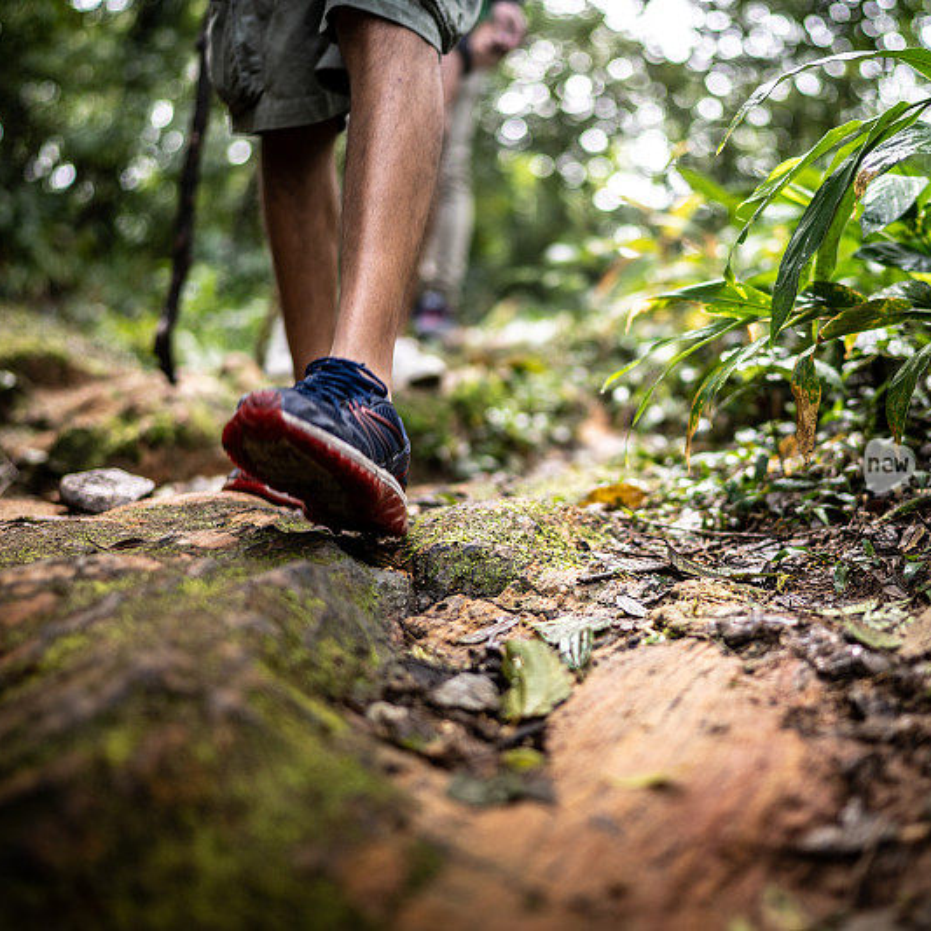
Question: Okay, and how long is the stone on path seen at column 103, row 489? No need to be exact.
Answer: 138 mm.

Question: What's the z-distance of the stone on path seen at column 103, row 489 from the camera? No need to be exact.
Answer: 1301 mm.

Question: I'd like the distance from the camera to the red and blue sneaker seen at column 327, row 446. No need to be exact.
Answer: 815 mm.

